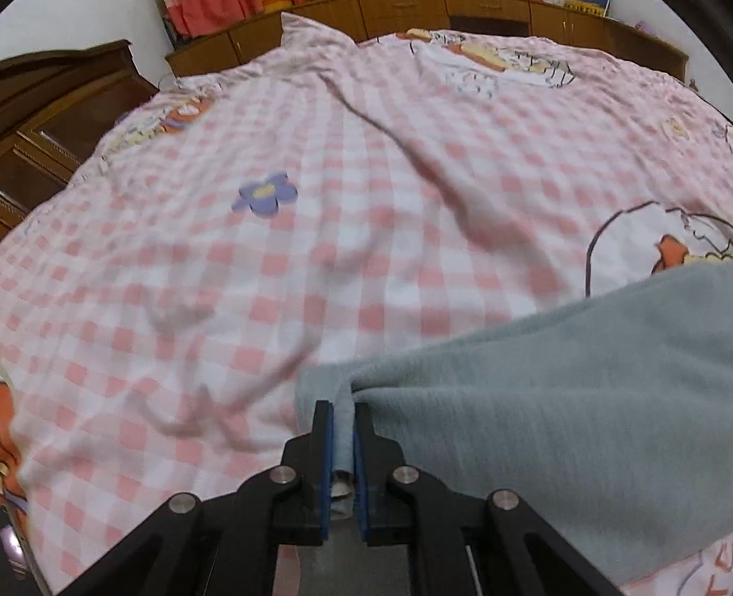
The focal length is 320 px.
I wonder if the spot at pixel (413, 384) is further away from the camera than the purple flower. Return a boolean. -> false
